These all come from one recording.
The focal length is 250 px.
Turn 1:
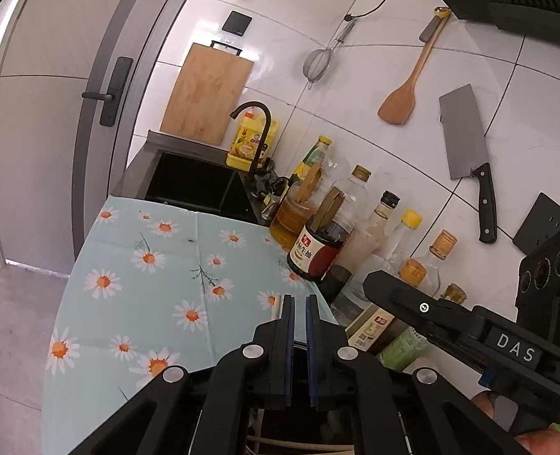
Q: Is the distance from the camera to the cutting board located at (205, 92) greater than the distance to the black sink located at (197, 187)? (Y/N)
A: N.
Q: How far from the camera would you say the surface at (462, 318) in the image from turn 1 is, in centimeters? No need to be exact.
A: 9
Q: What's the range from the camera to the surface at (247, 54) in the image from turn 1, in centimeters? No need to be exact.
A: 81
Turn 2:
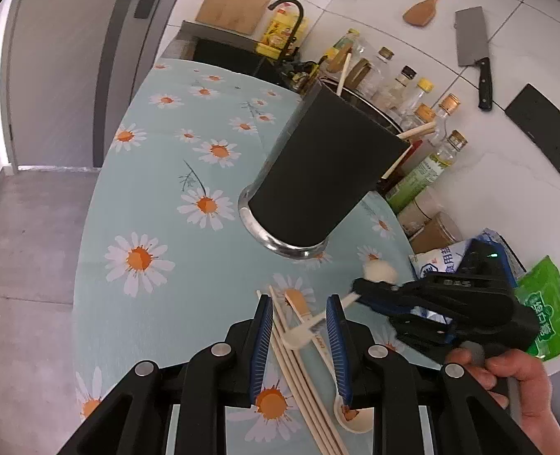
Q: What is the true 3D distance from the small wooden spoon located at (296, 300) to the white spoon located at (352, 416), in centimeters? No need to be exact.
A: 13
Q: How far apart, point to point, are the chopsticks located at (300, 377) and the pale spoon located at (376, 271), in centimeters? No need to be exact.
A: 12
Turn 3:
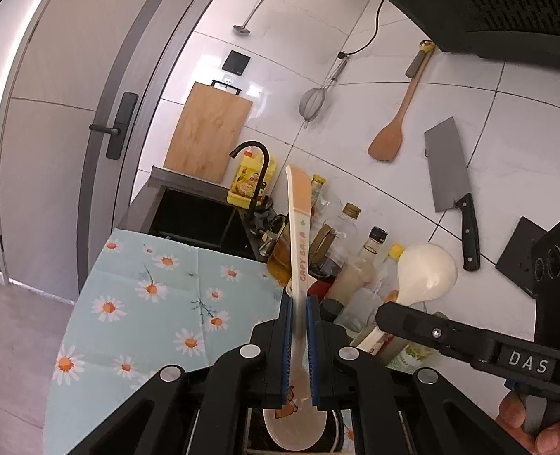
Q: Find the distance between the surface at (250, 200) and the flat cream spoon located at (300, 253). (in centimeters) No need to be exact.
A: 92
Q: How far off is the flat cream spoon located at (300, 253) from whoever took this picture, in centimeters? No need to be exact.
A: 13
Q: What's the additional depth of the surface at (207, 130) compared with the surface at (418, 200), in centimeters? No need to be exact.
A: 49
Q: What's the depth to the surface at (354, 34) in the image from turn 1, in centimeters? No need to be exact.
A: 70
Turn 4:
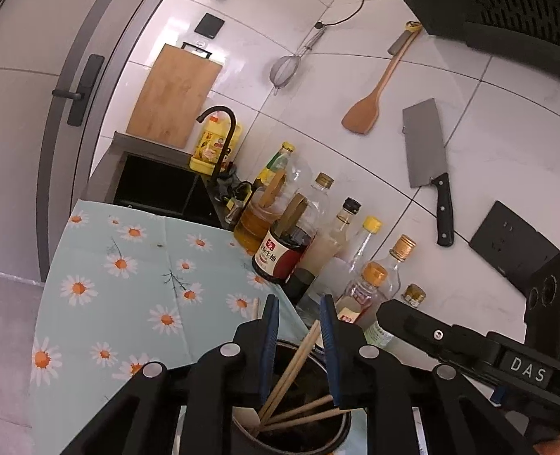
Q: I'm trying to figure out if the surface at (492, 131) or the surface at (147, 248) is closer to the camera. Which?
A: surface at (492, 131)
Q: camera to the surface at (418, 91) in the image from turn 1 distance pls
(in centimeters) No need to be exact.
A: 44
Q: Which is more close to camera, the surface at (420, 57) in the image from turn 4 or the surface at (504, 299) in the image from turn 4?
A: surface at (504, 299) in the image from turn 4
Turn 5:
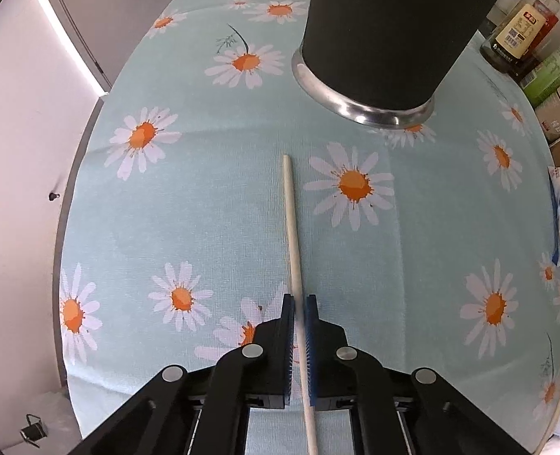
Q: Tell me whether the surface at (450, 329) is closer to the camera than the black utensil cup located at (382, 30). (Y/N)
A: N.
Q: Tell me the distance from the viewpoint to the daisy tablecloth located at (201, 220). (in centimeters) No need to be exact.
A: 14
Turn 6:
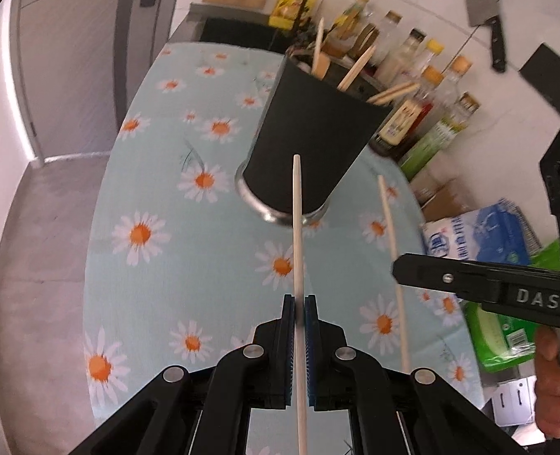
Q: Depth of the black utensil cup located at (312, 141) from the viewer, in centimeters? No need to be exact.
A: 20
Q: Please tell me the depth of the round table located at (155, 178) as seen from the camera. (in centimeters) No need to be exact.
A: 27
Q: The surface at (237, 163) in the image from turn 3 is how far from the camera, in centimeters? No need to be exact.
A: 103
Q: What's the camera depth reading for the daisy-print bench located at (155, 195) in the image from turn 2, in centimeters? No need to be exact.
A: 24
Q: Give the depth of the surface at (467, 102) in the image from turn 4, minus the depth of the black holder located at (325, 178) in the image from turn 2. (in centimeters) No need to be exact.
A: 13
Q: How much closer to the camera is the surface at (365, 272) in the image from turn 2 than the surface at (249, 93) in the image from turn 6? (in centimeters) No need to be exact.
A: 19
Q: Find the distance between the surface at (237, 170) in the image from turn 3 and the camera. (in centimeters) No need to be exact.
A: 102
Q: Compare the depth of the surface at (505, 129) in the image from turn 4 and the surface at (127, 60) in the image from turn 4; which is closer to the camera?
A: surface at (505, 129) in the image from turn 4
